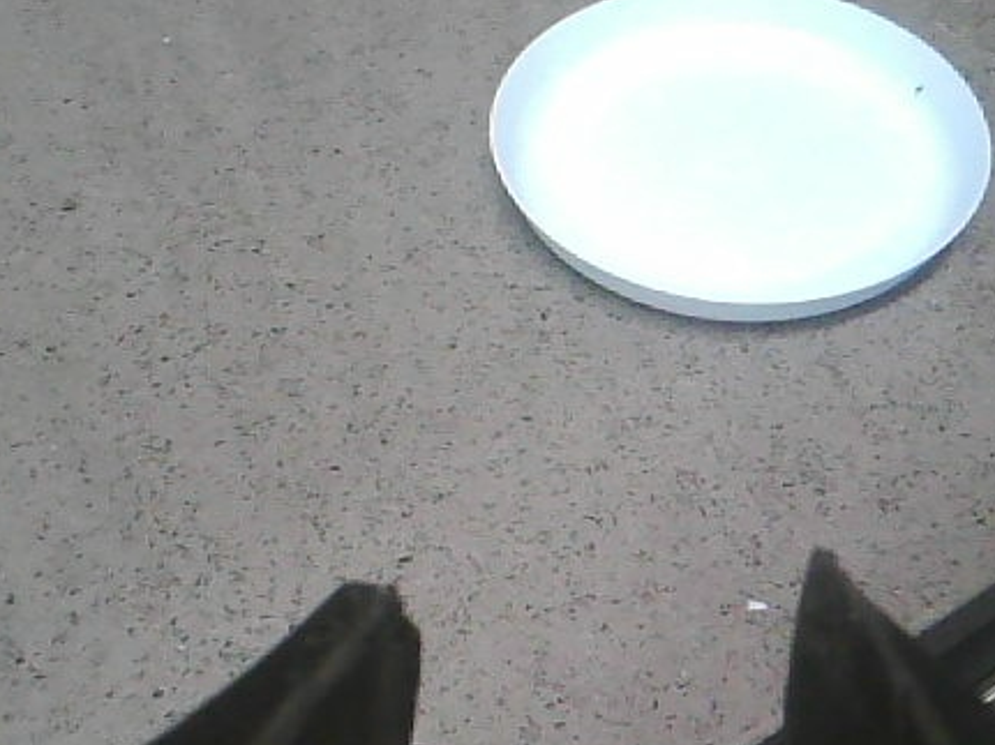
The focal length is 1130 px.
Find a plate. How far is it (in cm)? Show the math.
Position in the image: (732, 151)
Edge pixels: (492, 151), (989, 151)
Span in pixels = 989 - 492 = 497 px
Actual span ≈ 18.2 cm
Depth = focal length × actual span / span in pixels = 1130 × 18.2 / 497 = 41.4 cm
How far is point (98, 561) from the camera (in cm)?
32.9
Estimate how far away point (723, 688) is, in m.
0.307
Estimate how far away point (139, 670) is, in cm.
30.8
